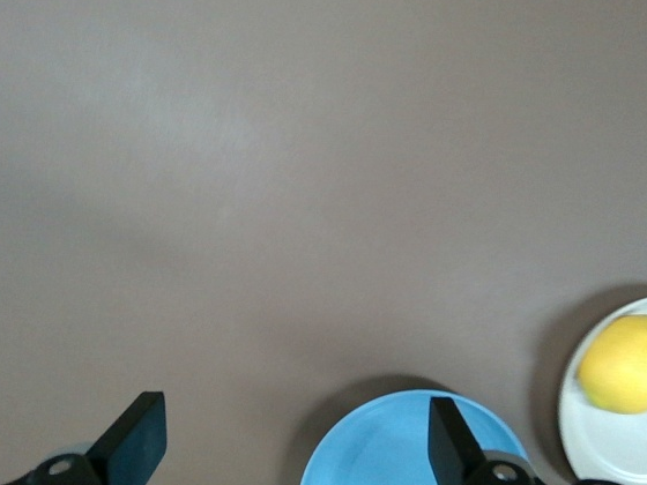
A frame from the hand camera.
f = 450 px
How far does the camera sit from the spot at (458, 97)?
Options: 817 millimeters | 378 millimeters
378 millimeters
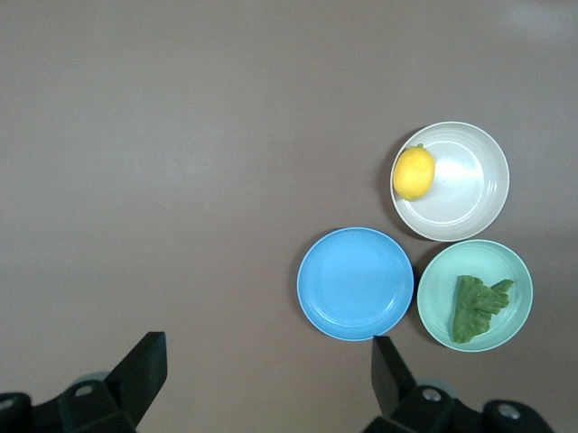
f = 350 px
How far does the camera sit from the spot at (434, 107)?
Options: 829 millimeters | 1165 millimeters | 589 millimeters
589 millimeters
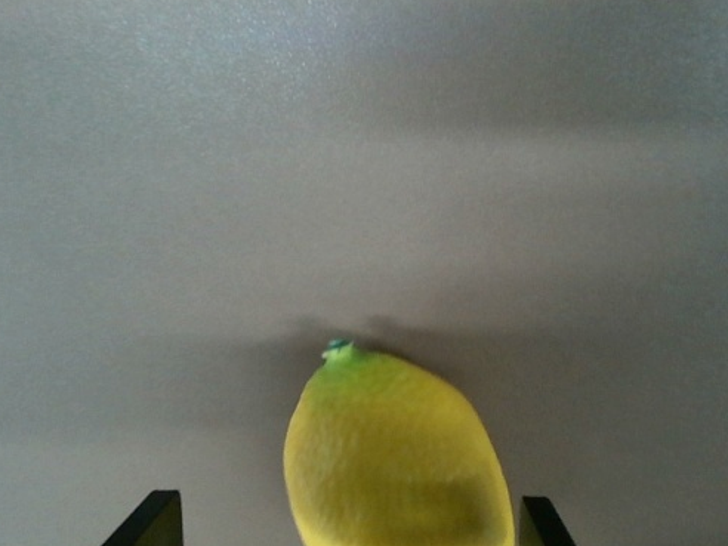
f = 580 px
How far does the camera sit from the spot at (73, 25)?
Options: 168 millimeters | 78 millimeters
168 millimeters
